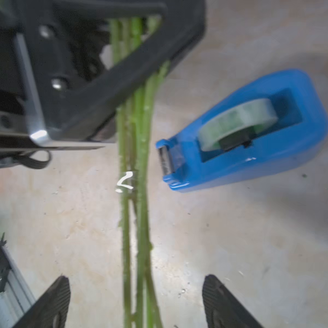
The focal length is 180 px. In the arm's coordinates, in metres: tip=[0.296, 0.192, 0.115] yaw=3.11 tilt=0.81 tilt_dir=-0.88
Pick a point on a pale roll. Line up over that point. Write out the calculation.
Pale roll: at (238, 119)
Where the gripper would land: (138, 274)
Offset right in the image ≈ 0.045 m
Offset up in the image ≈ 0.082 m
Image right, in the arm's axes = (cos(yaw), sin(yaw)) = (cos(3.11), sin(3.11)) = (-1.000, 0.032)
Image up, in the arm's axes = (-sin(yaw), cos(yaw)) = (-0.032, -1.000)
Move = offset right × image right + offset up × image up = 0.045 × (-1.000, 0.032) + 0.082 × (-0.032, -1.000) = (-0.048, -0.081) m
Target = tip + move = (0.296, 0.192) + (-0.048, -0.081) = (0.248, 0.111) m
Distance to move = √((-0.048)² + (-0.081)²) = 0.094 m
Lined up before moving (within 0.02 m)? 0.094 ≥ 0.02, so no
